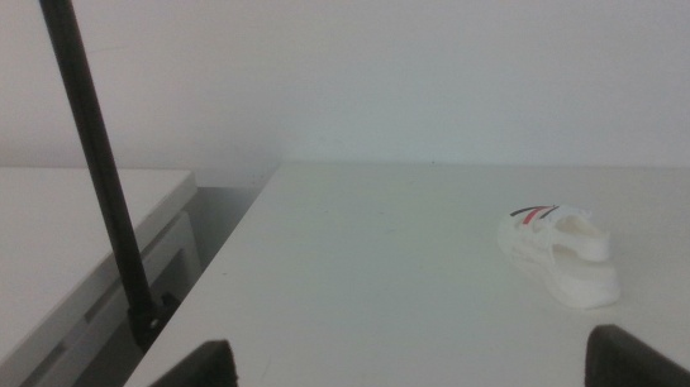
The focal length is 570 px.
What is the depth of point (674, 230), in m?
0.493
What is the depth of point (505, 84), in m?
0.588
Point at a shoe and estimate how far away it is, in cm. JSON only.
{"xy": [560, 252], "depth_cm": 42.0}
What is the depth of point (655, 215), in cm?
52.2
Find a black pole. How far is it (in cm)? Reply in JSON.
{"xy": [106, 177], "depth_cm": 42.7}
